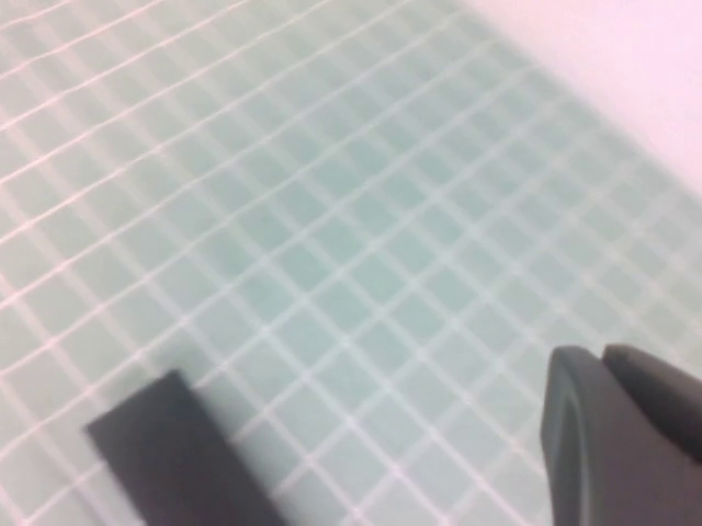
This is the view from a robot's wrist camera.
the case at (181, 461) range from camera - 427 millimetres.
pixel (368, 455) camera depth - 483 millimetres.
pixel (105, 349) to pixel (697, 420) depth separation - 406 millimetres.
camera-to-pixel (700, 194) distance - 650 millimetres.
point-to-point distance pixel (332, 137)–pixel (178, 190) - 153 millimetres.
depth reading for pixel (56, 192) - 557 millimetres.
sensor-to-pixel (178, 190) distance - 574 millimetres.
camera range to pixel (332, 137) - 627 millimetres.
